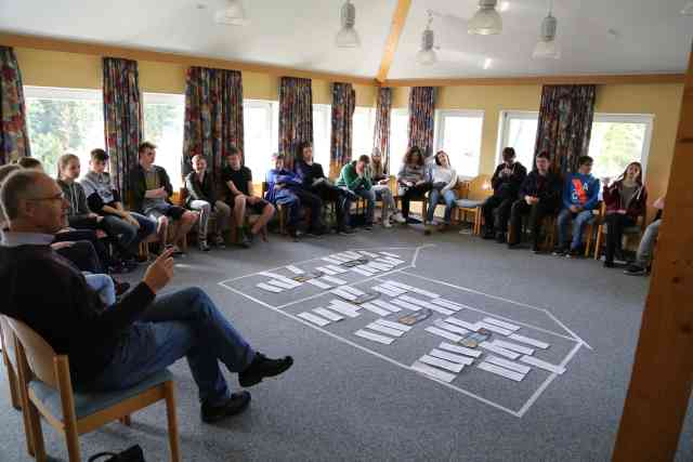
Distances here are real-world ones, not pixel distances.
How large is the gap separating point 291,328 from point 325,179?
12.8 ft

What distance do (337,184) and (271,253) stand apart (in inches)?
87.9

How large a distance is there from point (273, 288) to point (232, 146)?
9.43 feet

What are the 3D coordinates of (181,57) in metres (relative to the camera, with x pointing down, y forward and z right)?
(-2.19, 6.24, -2.09)

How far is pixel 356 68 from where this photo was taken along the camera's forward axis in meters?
8.16

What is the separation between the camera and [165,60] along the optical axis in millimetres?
6062

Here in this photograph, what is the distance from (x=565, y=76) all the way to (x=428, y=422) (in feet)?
19.5

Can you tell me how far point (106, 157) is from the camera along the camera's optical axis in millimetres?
5117

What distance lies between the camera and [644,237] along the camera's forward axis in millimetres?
5777

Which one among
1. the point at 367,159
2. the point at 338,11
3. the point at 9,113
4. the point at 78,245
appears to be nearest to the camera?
the point at 78,245

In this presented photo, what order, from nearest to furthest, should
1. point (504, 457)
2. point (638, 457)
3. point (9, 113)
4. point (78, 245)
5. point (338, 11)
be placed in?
1. point (638, 457)
2. point (504, 457)
3. point (78, 245)
4. point (9, 113)
5. point (338, 11)

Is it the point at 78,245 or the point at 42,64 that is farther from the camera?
the point at 42,64

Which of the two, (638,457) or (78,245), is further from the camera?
(78,245)

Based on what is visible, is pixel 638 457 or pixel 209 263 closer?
pixel 638 457

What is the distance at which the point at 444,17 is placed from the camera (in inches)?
258

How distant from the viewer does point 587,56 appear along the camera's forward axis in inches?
251

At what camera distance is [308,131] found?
26.0ft

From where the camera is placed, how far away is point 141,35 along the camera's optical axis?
18.2 feet

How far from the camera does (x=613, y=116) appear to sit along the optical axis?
6.83 m

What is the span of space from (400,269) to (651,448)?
3.91 metres

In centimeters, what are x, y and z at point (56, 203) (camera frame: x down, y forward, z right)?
(-11, 193, -113)

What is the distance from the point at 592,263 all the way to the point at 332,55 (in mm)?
4658

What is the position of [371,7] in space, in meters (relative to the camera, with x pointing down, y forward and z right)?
(-2.91, 6.39, 0.33)
